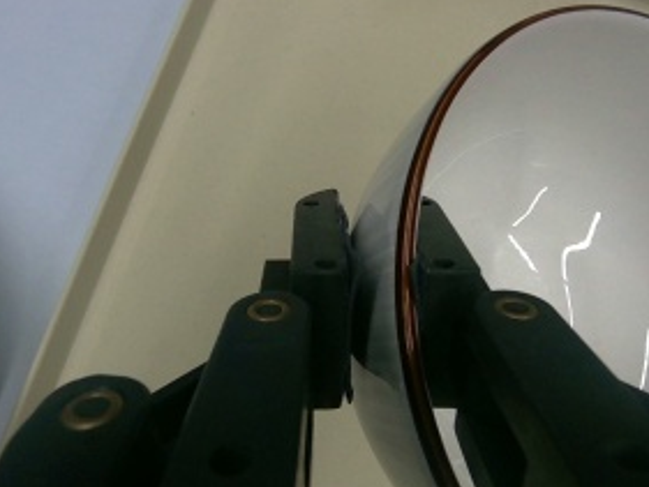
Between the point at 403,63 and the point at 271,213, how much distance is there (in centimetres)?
9.7

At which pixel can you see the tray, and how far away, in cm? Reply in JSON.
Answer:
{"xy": [236, 153], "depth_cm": 23.6}

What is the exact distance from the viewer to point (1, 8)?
0.819ft

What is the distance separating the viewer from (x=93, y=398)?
6.1 centimetres

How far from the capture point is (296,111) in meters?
0.240

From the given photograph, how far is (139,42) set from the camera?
247 mm

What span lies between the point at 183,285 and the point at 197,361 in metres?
0.034

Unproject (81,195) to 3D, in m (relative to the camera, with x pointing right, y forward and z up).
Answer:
(-0.113, 0.234, 0.022)

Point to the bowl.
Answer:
[590,211]

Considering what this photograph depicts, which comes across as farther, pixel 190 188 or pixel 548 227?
pixel 190 188

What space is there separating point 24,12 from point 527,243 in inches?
10.16

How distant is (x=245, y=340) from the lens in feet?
0.227

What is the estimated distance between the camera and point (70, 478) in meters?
0.049

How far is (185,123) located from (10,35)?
9.9cm

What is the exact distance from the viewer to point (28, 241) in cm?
23.0

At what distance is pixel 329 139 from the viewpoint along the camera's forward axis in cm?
23.8

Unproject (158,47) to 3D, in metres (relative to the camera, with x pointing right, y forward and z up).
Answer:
(-0.081, 0.247, 0.096)

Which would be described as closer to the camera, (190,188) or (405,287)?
(405,287)

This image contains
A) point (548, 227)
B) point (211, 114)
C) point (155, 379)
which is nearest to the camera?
point (548, 227)
